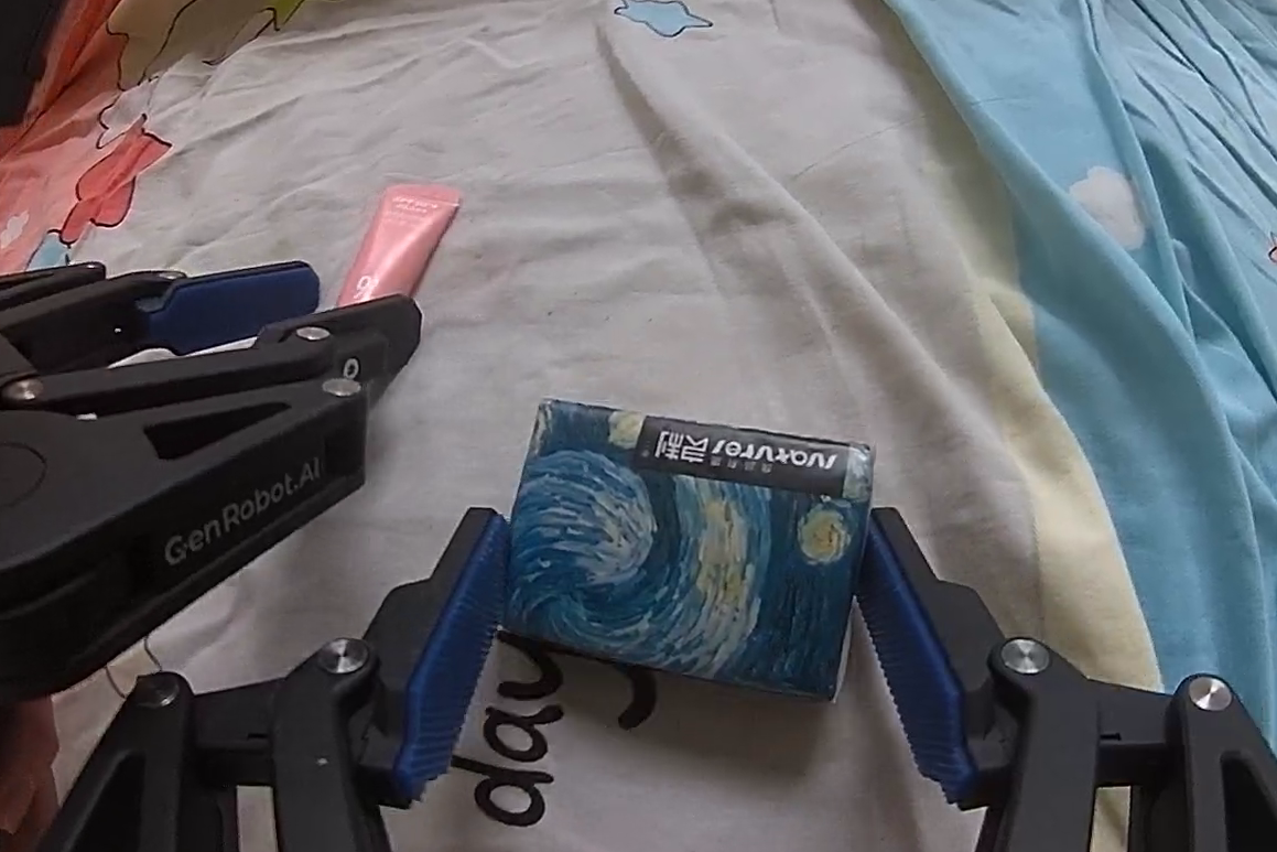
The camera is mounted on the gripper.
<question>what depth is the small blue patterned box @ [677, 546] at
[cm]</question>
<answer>11.0 cm.</answer>
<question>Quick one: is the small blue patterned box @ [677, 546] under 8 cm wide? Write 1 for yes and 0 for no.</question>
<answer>1</answer>
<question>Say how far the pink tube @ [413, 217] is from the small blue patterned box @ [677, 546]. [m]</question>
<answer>0.129 m.</answer>
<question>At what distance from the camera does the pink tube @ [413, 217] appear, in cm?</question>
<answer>18.4 cm.</answer>
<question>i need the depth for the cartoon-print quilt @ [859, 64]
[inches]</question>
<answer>8.1 in.</answer>
